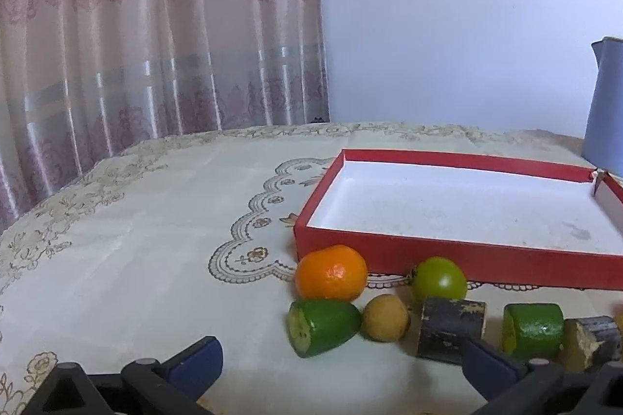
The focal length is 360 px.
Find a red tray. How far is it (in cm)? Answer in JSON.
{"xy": [480, 262], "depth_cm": 23.1}
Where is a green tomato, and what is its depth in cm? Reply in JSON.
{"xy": [439, 280], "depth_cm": 20.6}
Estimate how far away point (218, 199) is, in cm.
38.1
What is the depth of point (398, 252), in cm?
23.9
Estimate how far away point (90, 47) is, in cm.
60.0
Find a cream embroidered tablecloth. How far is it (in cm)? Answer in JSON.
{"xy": [134, 245], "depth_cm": 30.3}
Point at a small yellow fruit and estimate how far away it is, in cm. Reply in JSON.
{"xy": [385, 318], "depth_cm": 19.1}
